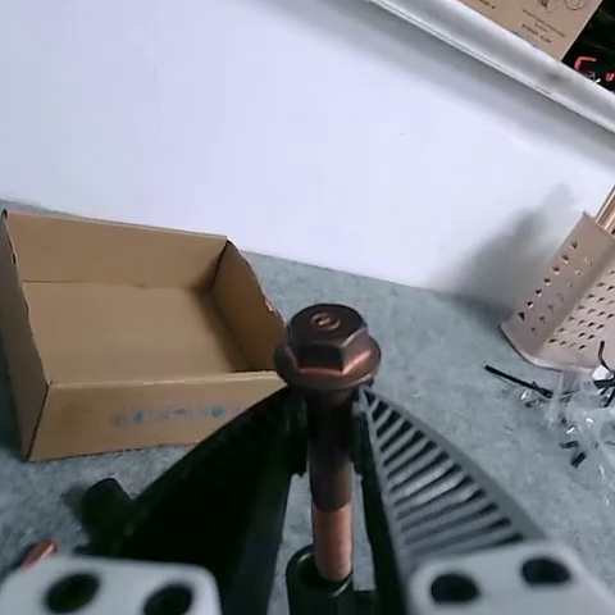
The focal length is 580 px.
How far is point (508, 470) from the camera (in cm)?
44.7
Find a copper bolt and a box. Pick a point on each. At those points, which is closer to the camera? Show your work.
Copper bolt: at (327, 358), depth: about 10.7 cm
Box: at (141, 332), depth: about 38.2 cm
Depths: 10.7 < 38.2
Closer to the camera: copper bolt
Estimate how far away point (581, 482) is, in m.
0.484
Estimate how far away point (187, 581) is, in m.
0.075
